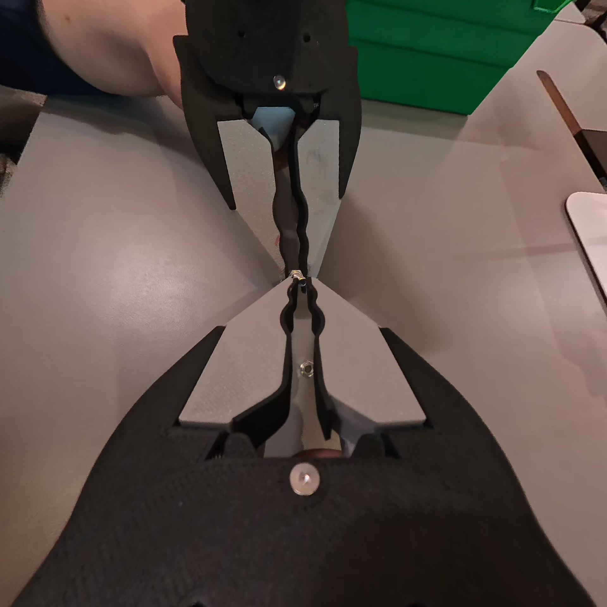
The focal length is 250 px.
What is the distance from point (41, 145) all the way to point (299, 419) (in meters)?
0.309

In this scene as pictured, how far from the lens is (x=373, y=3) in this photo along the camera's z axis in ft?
0.701

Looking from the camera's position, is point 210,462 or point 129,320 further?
point 129,320

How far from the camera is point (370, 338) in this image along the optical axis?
0.090 metres

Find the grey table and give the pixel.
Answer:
(131, 295)

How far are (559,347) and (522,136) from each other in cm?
26.1

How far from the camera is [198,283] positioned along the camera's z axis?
0.628 feet

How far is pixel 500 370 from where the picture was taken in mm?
197

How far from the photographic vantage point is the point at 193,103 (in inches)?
4.72

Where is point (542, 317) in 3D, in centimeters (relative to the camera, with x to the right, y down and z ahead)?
(20.6, 1.2, 21.9)

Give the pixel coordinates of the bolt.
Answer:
(296, 274)

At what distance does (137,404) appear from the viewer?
0.068 metres

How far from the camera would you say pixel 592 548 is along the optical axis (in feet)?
0.530

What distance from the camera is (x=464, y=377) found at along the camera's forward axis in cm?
19.2

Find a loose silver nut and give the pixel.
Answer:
(307, 367)

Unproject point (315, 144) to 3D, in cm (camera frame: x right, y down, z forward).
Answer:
(0.6, -8.8, 14.0)

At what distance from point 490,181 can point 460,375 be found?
21.6cm

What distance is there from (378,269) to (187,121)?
0.534ft

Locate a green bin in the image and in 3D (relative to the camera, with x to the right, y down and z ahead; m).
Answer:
(426, 65), at (0.124, -0.239, 0.256)

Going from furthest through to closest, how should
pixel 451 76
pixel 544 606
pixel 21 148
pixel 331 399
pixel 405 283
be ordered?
pixel 21 148
pixel 451 76
pixel 405 283
pixel 331 399
pixel 544 606

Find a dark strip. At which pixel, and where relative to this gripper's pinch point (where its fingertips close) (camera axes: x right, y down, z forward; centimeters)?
[574,124], offset (35.2, -21.7, 17.7)

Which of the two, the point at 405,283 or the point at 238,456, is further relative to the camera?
the point at 405,283
